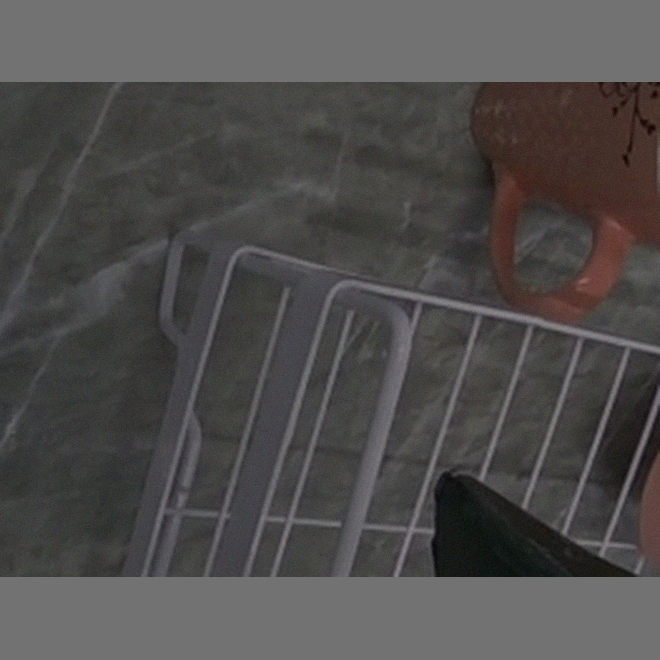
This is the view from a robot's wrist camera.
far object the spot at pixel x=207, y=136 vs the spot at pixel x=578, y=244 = the spot at pixel x=578, y=244
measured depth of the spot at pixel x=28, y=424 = 32.4 cm
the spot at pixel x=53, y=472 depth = 33.3 cm
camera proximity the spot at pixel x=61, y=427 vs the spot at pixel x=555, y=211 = the spot at pixel x=61, y=427
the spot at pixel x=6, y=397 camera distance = 31.7 cm
